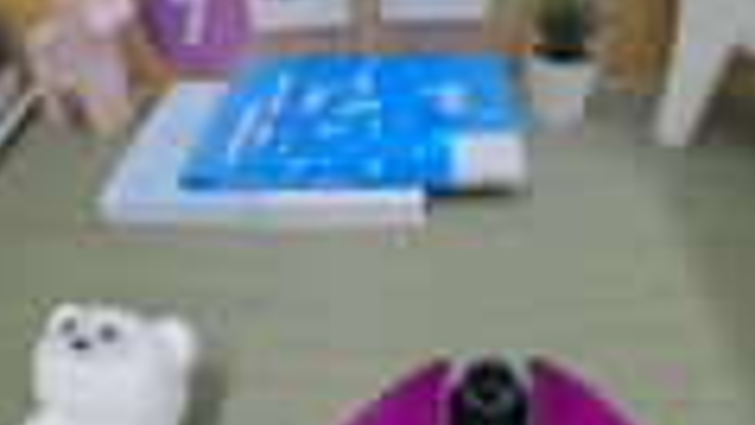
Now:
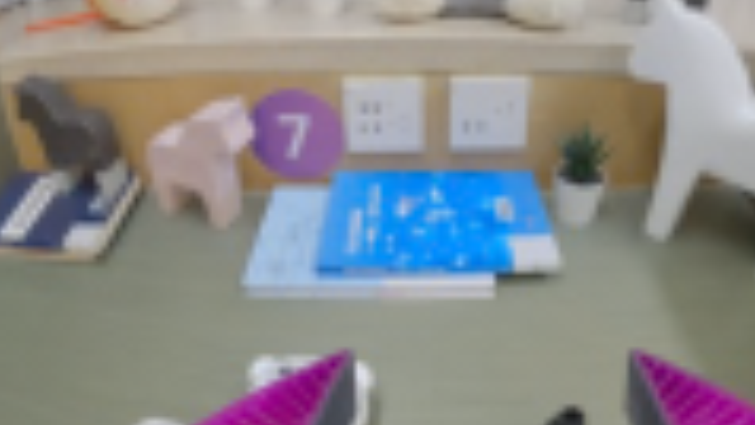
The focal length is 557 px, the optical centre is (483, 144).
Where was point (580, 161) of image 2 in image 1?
[559, 31]
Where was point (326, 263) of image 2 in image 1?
[196, 173]
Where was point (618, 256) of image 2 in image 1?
[615, 168]
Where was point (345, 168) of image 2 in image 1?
[253, 53]
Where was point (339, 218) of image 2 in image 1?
[229, 116]
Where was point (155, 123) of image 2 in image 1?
[38, 17]
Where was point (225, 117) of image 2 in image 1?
out of view
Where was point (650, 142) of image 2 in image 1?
[661, 17]
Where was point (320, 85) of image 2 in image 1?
out of view
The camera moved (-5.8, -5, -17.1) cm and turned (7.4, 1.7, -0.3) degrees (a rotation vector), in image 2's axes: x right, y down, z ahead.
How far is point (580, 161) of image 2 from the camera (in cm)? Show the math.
In image 1: (559, 31)
Lens distortion: small
Corrected for the turn = (559, 31) rotated by (-7.4, -1.7, 0.3) degrees = (541, 105)
Shift in y = 105 − 161 = -56 px
Pixels from centre = 105 − 144 = -39 px
Depth = (focal length × move down − pixels from centre × move ahead) / shift = (557 × (-5) − (-39) × (-17.1)) / (-56) = (-2785 − 666.9) / (-56) = -3451.9 / (-56) = 61.6 cm
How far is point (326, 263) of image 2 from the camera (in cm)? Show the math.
In image 1: (196, 173)
Lens distortion: too large to triangulate
Depth by eye ≈ 50.4 cm
